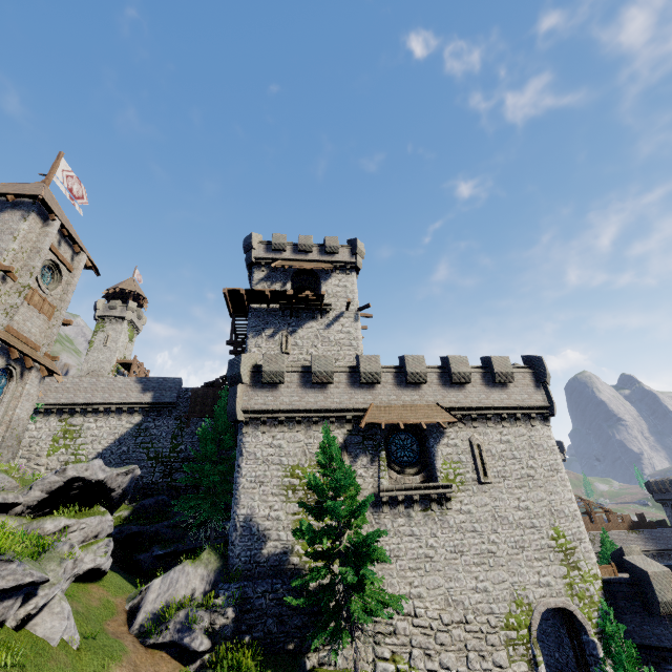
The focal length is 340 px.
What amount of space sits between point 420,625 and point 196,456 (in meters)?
17.9

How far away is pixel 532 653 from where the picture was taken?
16.0 m

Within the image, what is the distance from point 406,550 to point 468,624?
13.3ft

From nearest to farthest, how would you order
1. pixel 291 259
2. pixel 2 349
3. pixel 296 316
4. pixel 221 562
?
pixel 221 562
pixel 2 349
pixel 296 316
pixel 291 259

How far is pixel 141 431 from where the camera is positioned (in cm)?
3084

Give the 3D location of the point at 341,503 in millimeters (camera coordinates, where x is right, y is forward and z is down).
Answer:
(236, 13758, 6857)

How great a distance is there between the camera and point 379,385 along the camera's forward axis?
21.2 meters

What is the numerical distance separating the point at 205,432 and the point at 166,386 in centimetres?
974

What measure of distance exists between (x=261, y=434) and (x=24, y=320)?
15.8m

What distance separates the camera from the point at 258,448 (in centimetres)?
1891

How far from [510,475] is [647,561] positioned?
7.31 metres

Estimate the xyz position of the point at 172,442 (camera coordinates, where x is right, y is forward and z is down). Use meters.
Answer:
(-14.92, 30.70, 9.74)

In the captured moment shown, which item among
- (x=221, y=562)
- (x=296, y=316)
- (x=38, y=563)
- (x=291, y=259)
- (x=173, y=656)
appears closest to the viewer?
(x=38, y=563)

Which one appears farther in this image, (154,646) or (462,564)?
(462,564)

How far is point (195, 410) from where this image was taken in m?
32.2

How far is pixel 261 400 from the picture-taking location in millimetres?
19812

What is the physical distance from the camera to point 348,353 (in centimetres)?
2848

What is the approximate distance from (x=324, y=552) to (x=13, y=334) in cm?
2081

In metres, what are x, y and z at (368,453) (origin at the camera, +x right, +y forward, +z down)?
(1.86, 19.53, 6.81)

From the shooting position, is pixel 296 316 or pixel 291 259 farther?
pixel 291 259

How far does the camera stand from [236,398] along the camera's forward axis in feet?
63.7

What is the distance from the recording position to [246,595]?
602 inches

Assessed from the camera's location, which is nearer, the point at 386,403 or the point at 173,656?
the point at 173,656
